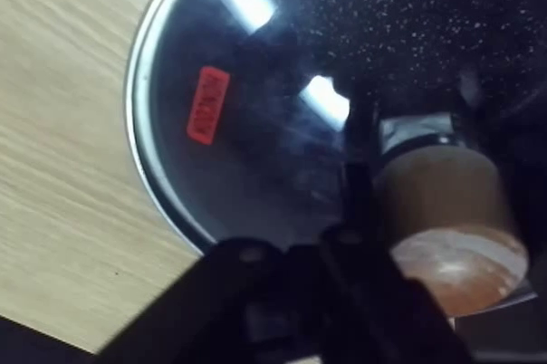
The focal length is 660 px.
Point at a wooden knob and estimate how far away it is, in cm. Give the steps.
Position in the image: (456, 248)
Edges: (421, 149), (480, 310)
Apparent span = √((480 - 421)² + (310 - 149)²) = 171 px
Actual span ≈ 4.2 cm
Distance = focal length · actual span / apparent span = 660 · 4.2 / 171 = 16.2 cm
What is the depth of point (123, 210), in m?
0.33
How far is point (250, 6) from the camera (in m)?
0.16
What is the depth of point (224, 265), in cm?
11.5
